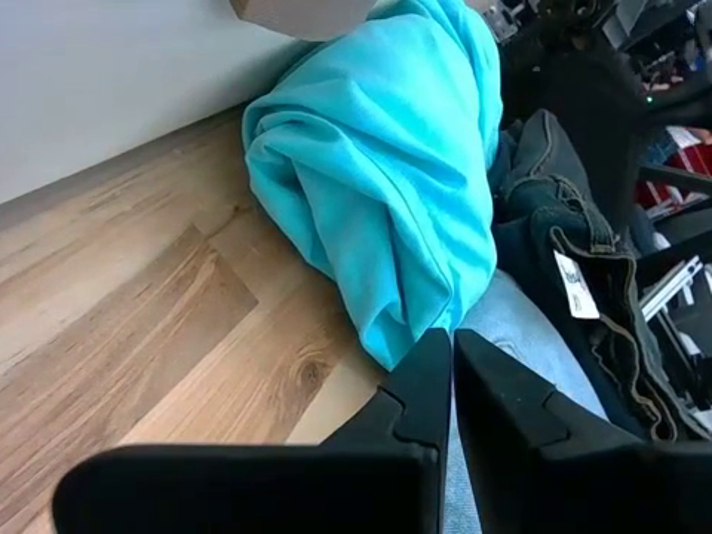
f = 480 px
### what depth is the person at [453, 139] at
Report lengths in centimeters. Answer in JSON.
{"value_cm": null}

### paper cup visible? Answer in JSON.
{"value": false}

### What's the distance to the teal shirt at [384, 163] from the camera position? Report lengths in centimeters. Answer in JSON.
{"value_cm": 16.4}

